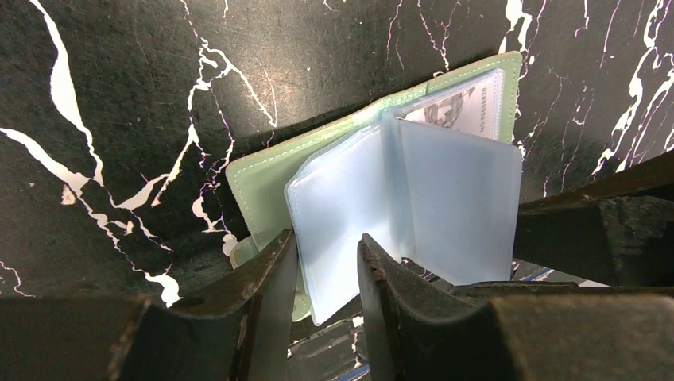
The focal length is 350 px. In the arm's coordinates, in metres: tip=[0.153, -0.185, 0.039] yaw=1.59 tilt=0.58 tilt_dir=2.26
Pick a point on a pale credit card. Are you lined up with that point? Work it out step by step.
Pale credit card: at (464, 111)
Spot straight below the gripper: (321, 229)
Error right in the picture ≈ 0.085 m
Error up in the picture ≈ 0.039 m
Picture right, in the arm's axes = (cos(yaw), sin(yaw)) = (cos(1.59), sin(1.59)) = (-0.019, 1.000)
Picture up, in the arm's axes = (-sin(yaw), cos(yaw)) = (-1.000, -0.019)
Move = error right × picture right + error up × picture up = 0.085 × (-0.019, 1.000) + 0.039 × (-1.000, -0.019) = (-0.041, 0.084) m
New position = tip + move = (0.153, -0.185) + (-0.041, 0.084) = (0.112, -0.101) m
Length of the move = √((-0.041)² + 0.084²) = 0.093 m
Lined up (within 0.02 m)? 0.093 ≥ 0.02, so no
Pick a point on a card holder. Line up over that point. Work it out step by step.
Card holder: at (412, 182)
Spot straight below the gripper: (321, 229)
Error right in the picture ≈ 0.050 m
Error up in the picture ≈ 0.011 m
Picture right, in the arm's axes = (cos(yaw), sin(yaw)) = (cos(1.59), sin(1.59)) = (-0.019, 1.000)
Picture up, in the arm's axes = (-sin(yaw), cos(yaw)) = (-1.000, -0.019)
Move = error right × picture right + error up × picture up = 0.050 × (-0.019, 1.000) + 0.011 × (-1.000, -0.019) = (-0.012, 0.050) m
New position = tip + move = (0.153, -0.185) + (-0.012, 0.050) = (0.141, -0.135) m
Length of the move = √((-0.012)² + 0.050²) = 0.051 m
Already lined up (within 0.02 m)? 0.051 ≥ 0.02, so no
